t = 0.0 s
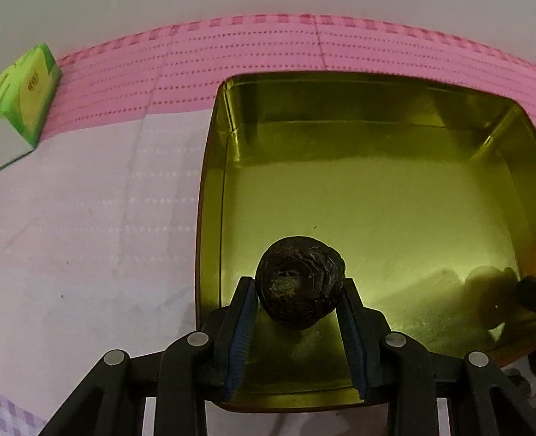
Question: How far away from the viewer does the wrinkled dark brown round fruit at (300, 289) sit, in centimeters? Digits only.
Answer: 10.7

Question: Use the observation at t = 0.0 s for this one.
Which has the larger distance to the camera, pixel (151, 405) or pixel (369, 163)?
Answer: pixel (369, 163)

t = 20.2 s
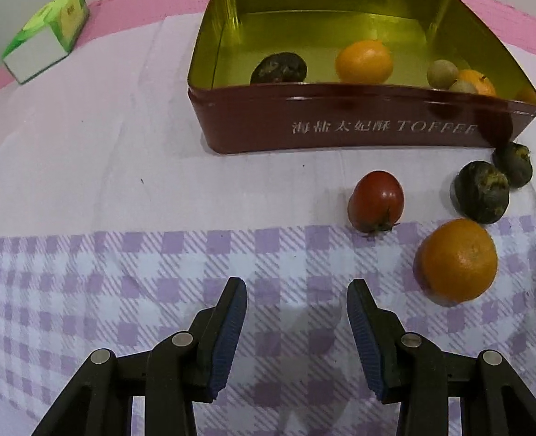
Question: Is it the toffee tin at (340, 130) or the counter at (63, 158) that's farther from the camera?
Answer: counter

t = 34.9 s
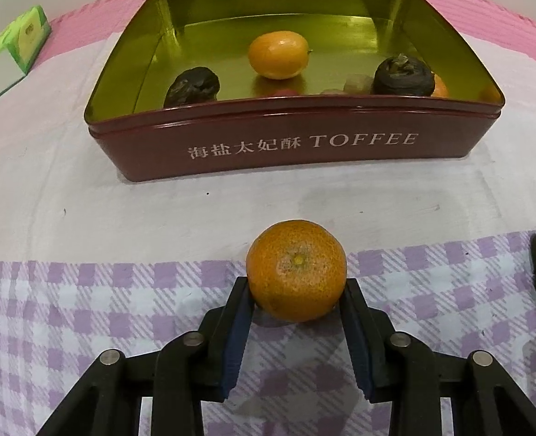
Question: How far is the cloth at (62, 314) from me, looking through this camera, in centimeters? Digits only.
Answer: 12.5

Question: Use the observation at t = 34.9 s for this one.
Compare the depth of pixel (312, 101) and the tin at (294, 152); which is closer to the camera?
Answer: pixel (312, 101)

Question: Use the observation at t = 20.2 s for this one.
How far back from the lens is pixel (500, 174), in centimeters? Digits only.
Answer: 12.3

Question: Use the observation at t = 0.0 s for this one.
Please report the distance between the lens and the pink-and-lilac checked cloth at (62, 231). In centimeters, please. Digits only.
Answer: 17.7

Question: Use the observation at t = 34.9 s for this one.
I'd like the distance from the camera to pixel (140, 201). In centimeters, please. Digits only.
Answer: 15.0

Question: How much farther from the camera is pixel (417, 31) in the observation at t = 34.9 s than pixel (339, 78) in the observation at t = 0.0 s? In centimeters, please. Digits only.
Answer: 2.9

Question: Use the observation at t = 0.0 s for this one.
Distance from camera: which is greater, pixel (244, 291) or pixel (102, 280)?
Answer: pixel (102, 280)

